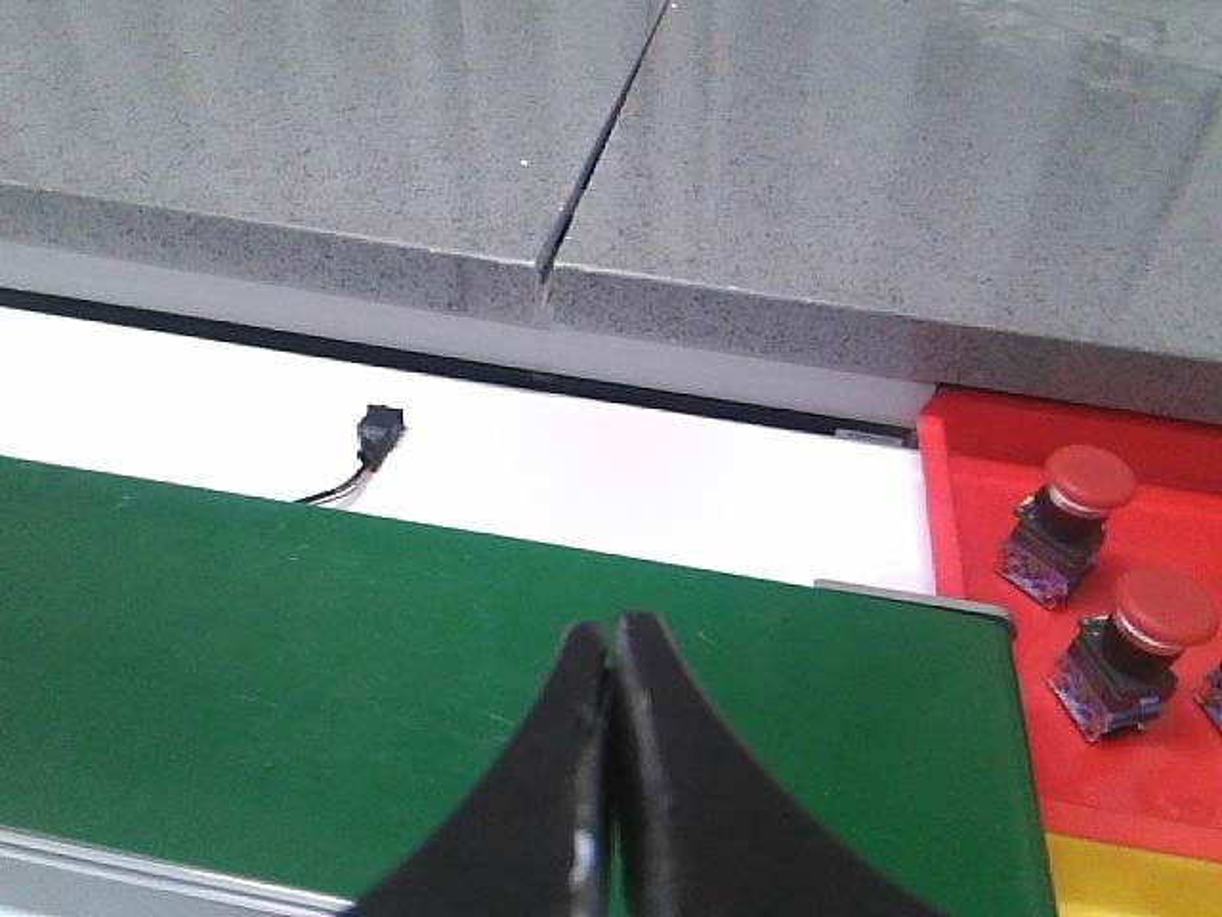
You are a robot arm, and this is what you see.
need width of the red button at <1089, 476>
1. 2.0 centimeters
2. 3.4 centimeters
2.

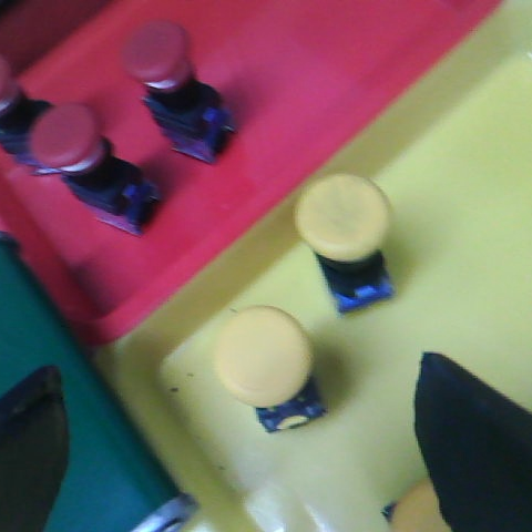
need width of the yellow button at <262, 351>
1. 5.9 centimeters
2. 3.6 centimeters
2.

